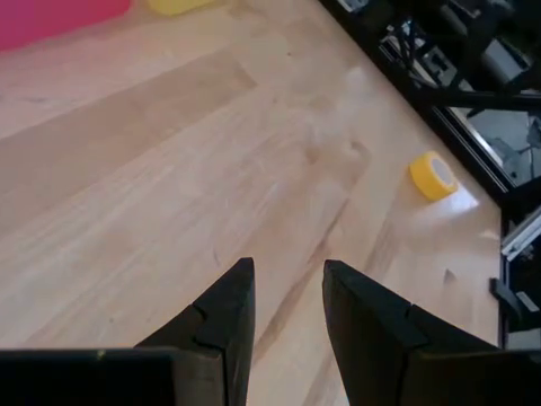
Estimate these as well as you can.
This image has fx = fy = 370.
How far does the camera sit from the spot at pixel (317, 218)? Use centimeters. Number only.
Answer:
31.8
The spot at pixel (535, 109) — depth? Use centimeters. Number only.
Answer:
51.2
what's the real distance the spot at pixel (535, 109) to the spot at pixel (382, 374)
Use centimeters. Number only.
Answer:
58.1
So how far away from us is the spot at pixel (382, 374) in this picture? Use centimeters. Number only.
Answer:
6.9
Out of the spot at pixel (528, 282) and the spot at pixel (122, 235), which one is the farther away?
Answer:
spot at pixel (528, 282)
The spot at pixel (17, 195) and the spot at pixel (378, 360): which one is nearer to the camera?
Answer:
spot at pixel (378, 360)
